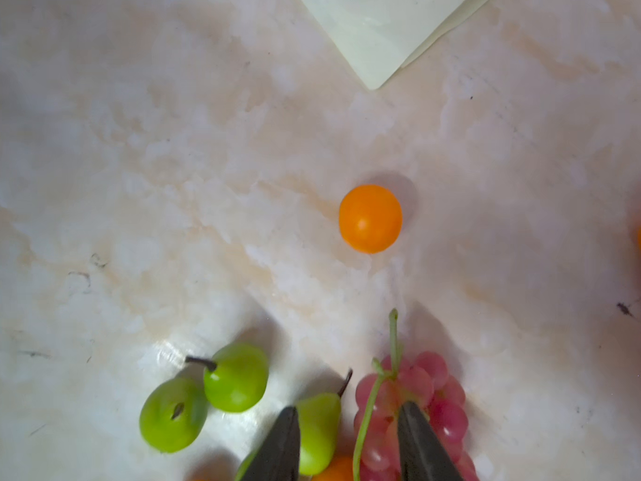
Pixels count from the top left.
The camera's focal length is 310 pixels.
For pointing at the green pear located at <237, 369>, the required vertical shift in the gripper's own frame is down.
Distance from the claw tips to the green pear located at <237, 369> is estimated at 3.0in.
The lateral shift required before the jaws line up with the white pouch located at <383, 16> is 0.8in right.
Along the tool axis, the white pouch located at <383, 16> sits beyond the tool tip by 5.4in.
